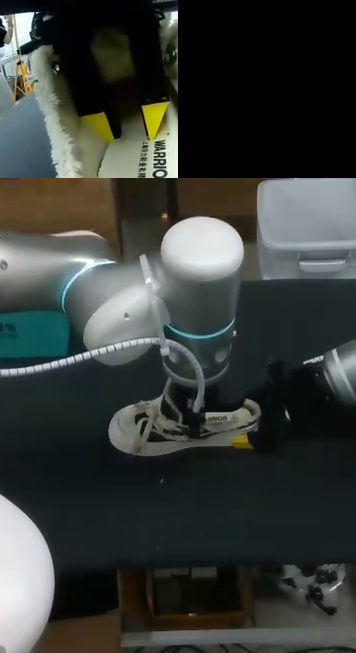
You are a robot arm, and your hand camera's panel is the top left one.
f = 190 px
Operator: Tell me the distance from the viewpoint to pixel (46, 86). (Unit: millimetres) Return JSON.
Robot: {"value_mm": 120}
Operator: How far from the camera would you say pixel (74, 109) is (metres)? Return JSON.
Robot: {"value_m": 0.138}
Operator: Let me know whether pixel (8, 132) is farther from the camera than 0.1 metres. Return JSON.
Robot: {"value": true}
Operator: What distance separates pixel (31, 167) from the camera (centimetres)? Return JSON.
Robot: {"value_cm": 16.6}
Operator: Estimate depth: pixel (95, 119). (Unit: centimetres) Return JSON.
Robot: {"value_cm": 14.0}
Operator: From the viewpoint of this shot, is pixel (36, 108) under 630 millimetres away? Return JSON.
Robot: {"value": true}
